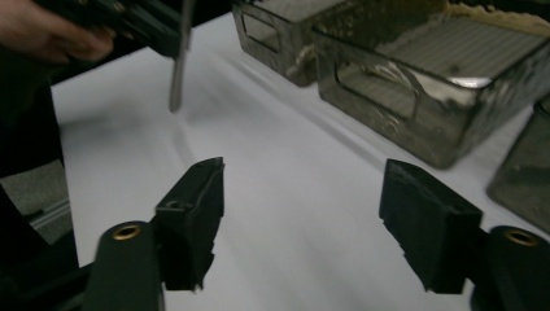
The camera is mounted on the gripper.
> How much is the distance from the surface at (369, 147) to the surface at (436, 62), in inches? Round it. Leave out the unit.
6
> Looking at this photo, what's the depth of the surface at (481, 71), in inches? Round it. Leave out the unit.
11
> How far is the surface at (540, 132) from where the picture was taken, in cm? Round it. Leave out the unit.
15
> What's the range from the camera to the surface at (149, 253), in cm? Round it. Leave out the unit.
6
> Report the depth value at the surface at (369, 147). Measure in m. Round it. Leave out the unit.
0.25
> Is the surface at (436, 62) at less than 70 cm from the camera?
Yep.
